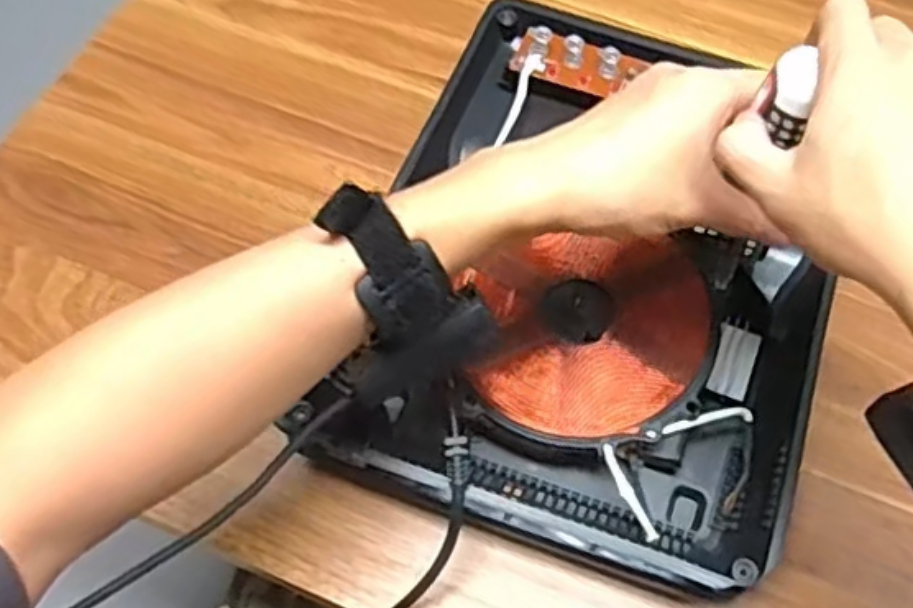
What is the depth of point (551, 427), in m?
0.53
